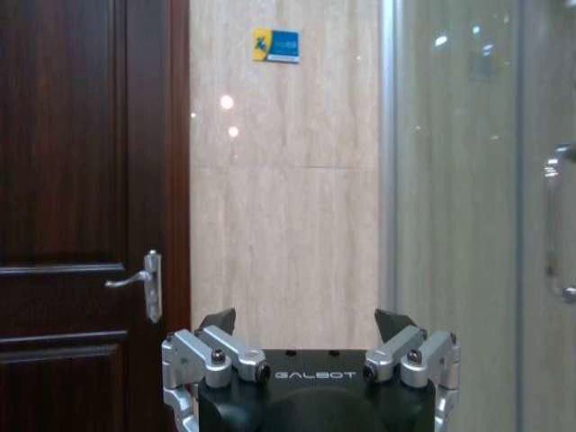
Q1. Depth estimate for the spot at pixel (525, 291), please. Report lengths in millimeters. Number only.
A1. 435

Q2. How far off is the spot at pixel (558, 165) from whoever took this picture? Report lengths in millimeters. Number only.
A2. 392

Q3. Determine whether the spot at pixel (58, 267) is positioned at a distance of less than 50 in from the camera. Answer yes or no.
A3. yes

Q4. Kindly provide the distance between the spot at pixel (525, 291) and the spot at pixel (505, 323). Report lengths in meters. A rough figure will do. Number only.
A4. 0.05

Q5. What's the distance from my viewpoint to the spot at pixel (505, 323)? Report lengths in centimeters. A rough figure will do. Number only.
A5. 46

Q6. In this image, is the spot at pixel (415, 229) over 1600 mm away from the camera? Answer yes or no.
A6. no

